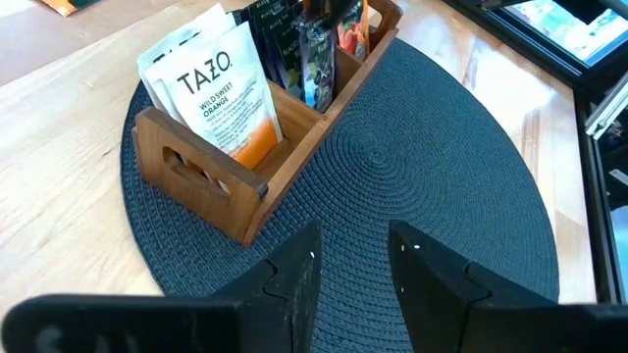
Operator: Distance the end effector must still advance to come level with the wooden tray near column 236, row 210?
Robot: 0.059 m
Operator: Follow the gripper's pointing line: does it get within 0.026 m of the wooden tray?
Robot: no
